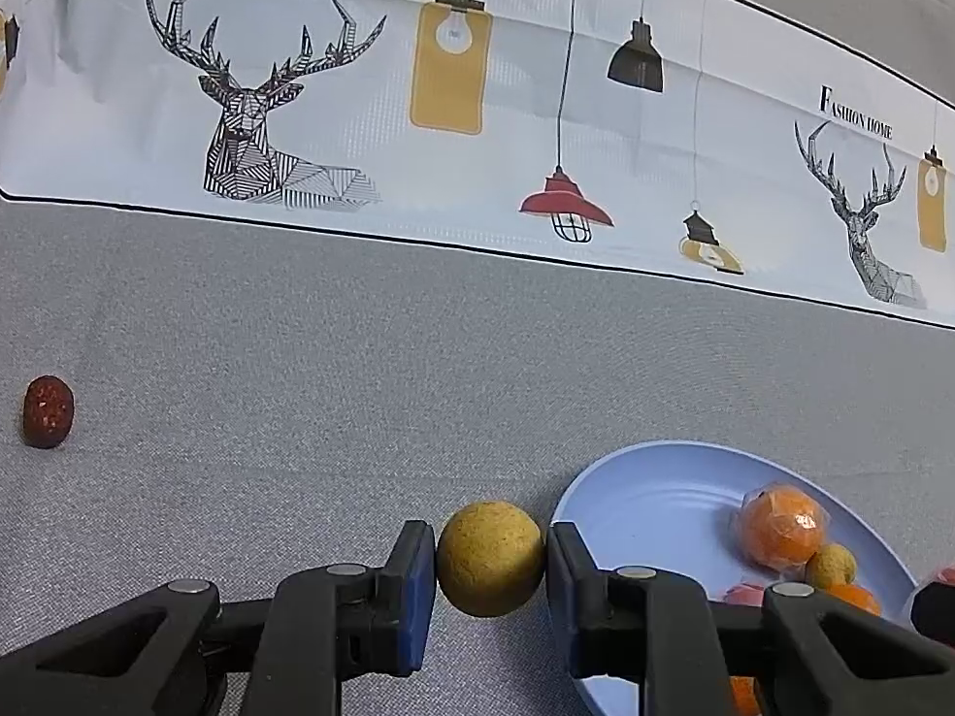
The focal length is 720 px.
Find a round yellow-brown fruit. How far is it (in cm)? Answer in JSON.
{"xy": [492, 558], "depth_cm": 13.9}
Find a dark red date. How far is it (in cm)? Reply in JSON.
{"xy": [48, 410], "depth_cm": 24.9}
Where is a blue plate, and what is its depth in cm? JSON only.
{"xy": [642, 503], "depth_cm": 32.9}
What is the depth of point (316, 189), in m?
0.49
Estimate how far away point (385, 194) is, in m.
0.51
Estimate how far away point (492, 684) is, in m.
0.24
